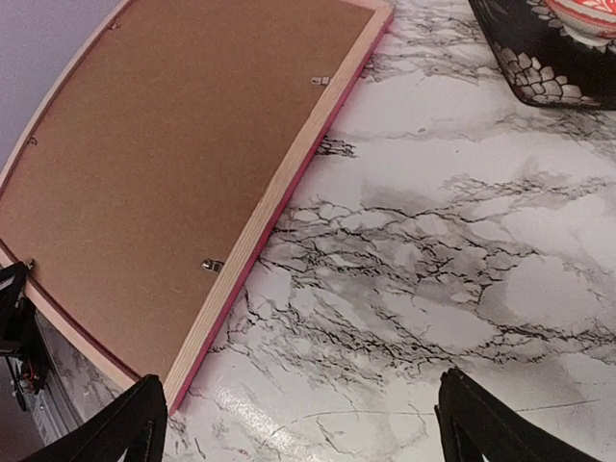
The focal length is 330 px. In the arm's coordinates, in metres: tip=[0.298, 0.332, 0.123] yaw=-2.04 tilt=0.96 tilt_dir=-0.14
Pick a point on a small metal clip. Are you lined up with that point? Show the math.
Small metal clip: pixel (213, 265)
Where the gripper would land if lowered straight down: (380, 381)
Error right in the picture ≈ -0.109 m
Error up in the picture ≈ 0.085 m
Picture right, in the arm's axes = (cos(yaw), sin(yaw)) = (cos(-2.04), sin(-2.04)) = (-0.452, -0.892)
Picture up, in the arm's axes = (-sin(yaw), cos(yaw)) = (0.892, -0.452)
Move = error right × picture right + error up × picture up = -0.109 × (-0.452, -0.892) + 0.085 × (0.892, -0.452) = (0.125, 0.059) m
Goal = tip + move = (0.298, 0.332) + (0.125, 0.059) = (0.423, 0.391) m
Length of the move = √(0.125² + 0.059²) = 0.138 m
Lined up (within 0.02 m)? 0.138 ≥ 0.02, so no
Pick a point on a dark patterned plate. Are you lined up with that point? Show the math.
Dark patterned plate: pixel (552, 71)
Where the gripper would land if lowered straight down: (380, 381)
Error right in the picture ≈ 0.176 m
Error up in the picture ≈ 0.196 m
Picture right, in the arm's axes = (cos(yaw), sin(yaw)) = (cos(-2.04), sin(-2.04)) = (-0.452, -0.892)
Picture up, in the arm's axes = (-sin(yaw), cos(yaw)) = (0.892, -0.452)
Move = error right × picture right + error up × picture up = 0.176 × (-0.452, -0.892) + 0.196 × (0.892, -0.452) = (0.095, -0.246) m
Goal = tip + move = (0.298, 0.332) + (0.095, -0.246) = (0.393, 0.086) m
Length of the move = √(0.095² + (-0.246)²) = 0.264 m
Lined up (within 0.02 m)? 0.264 ≥ 0.02, so no
